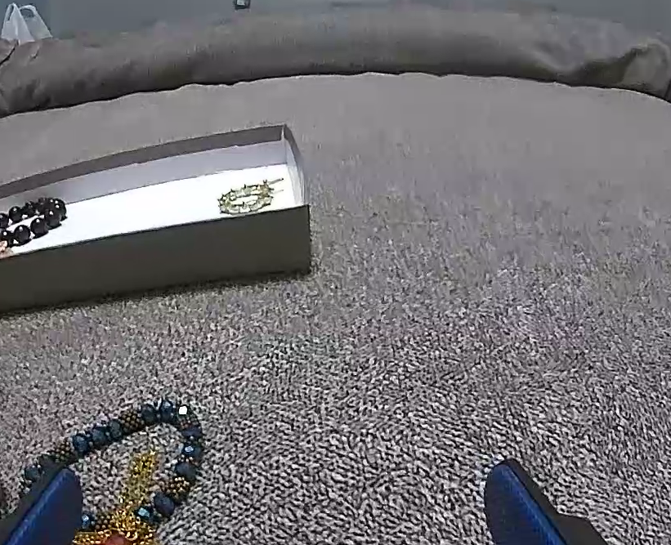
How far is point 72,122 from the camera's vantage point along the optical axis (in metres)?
0.709

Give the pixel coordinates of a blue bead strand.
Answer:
[186,452]

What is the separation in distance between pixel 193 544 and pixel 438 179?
31.6 centimetres

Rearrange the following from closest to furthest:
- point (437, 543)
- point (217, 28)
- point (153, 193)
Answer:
point (437, 543), point (153, 193), point (217, 28)

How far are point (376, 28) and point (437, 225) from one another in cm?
61.0

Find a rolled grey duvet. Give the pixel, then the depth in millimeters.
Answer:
(326,48), 784 millimeters

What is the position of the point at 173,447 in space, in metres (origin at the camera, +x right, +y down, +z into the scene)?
(-0.056, 0.060, 0.161)

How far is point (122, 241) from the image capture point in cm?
23.9

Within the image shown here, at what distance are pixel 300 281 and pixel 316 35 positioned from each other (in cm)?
66.7

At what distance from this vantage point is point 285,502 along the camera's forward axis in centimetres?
14.2

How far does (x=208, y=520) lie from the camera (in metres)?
0.138

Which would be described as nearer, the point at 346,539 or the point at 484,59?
the point at 346,539

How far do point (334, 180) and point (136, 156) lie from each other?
17.1cm

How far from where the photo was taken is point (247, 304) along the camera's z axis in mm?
238

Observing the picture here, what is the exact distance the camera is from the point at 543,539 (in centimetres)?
7.9

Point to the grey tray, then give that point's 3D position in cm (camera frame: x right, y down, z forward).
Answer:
[120,269], at (-11.2, -0.3, 24.7)

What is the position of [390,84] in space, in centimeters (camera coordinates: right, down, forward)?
(8.5, -27.7, 70.4)

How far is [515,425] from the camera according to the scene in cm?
16.3

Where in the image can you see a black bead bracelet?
[23,221]

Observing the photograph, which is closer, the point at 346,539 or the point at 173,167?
the point at 346,539

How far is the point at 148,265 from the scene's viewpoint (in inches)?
9.79
